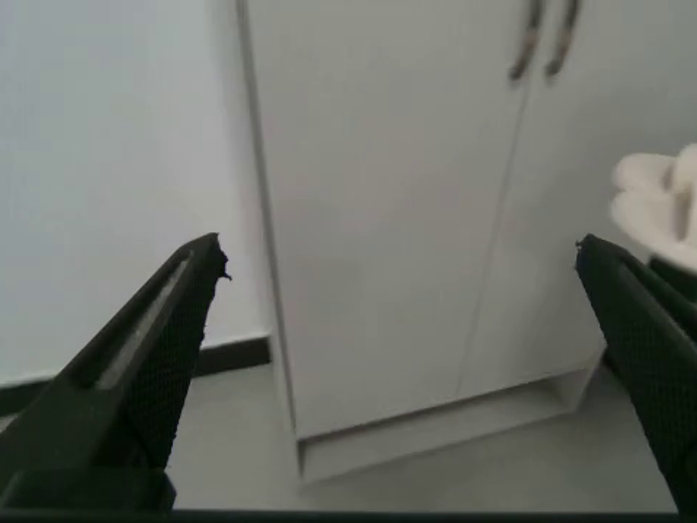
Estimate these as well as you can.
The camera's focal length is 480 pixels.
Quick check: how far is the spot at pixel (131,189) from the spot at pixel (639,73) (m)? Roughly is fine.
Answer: I get 0.56 m.
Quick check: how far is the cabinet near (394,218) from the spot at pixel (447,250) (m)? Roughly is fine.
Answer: I get 0.08 m.
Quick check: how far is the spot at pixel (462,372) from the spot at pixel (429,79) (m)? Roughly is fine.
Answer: I get 0.40 m.
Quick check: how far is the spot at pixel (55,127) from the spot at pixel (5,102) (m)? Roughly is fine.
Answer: I get 0.05 m.
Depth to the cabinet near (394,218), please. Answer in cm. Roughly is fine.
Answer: The cabinet near (394,218) sits about 41 cm away.
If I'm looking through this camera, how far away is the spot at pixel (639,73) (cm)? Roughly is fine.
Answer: Somewhere near 40 cm.
